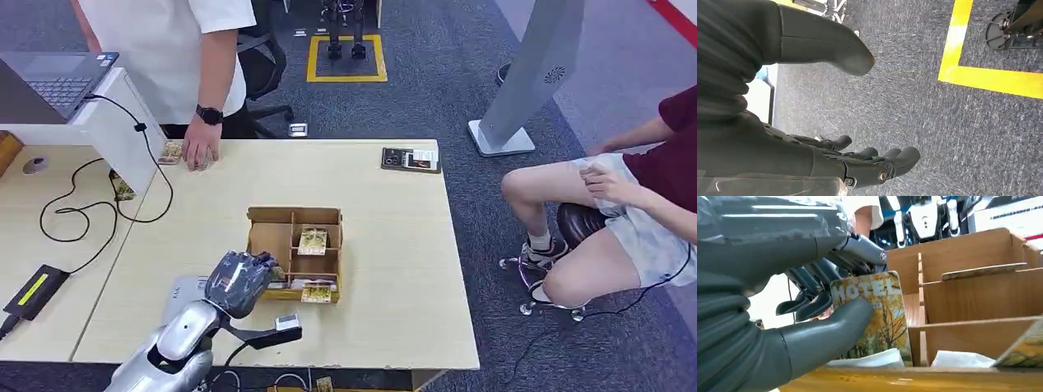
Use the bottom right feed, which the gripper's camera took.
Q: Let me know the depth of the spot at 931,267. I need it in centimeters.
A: 23.3 centimeters
